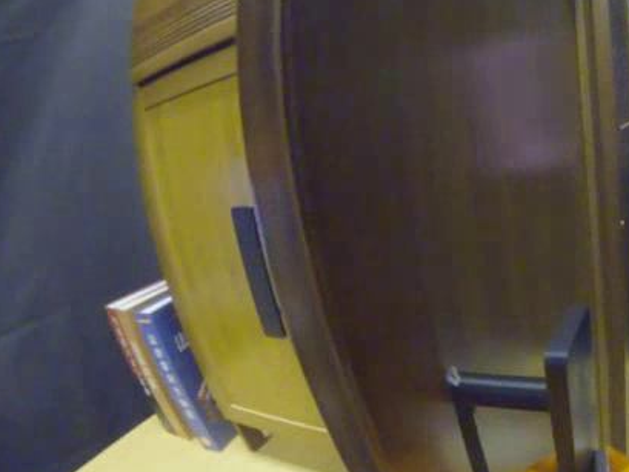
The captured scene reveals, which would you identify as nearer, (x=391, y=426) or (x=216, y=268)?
(x=391, y=426)

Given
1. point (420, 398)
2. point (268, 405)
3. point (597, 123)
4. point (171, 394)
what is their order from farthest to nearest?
point (171, 394)
point (268, 405)
point (597, 123)
point (420, 398)

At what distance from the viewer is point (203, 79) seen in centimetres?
52.4

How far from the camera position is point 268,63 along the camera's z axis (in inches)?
4.26

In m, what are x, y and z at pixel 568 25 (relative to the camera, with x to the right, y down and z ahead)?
(0.147, -0.162, 0.265)

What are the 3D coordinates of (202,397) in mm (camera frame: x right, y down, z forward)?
(-214, 282, 780)

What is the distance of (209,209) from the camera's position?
56.9 cm

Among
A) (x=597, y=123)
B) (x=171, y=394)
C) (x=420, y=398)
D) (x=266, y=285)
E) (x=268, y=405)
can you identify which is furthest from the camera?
(x=171, y=394)

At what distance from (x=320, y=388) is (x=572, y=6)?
310 mm

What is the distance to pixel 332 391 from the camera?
0.126 m

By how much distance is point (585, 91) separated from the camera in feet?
0.943

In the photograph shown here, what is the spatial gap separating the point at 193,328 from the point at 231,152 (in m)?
0.298

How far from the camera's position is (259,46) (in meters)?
0.109

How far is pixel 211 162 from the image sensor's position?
54.6 cm

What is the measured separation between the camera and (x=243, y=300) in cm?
58.0

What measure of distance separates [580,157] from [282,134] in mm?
251

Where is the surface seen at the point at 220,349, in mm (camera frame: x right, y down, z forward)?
(-140, 164, 657)

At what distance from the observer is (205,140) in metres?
0.544

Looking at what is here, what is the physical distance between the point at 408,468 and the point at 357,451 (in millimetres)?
20

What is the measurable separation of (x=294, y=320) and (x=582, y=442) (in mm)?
81

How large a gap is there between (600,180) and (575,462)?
10.45 inches

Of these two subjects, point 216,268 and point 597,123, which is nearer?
point 597,123

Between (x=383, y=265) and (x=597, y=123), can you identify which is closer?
(x=383, y=265)
